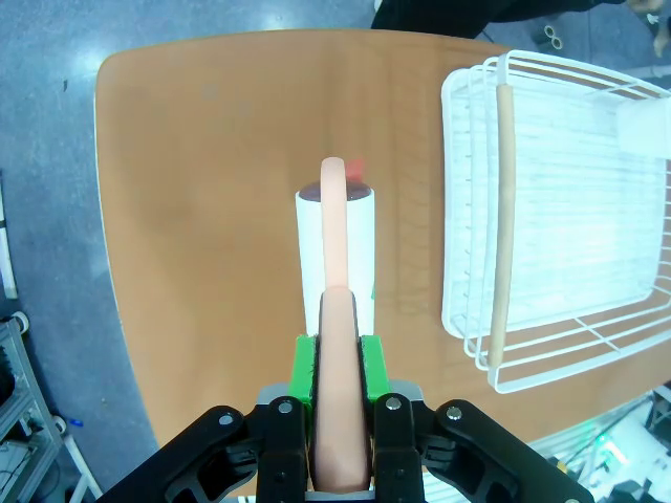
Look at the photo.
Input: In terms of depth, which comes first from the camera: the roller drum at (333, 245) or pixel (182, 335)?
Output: the roller drum at (333, 245)
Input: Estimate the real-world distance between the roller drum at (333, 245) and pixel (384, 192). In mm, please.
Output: approximately 241 millimetres
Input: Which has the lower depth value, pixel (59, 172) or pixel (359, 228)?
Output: pixel (359, 228)
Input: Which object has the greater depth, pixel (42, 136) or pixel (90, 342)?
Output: pixel (90, 342)
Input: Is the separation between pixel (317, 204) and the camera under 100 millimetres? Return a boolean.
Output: false
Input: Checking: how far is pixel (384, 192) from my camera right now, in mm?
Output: approximately 395 millimetres
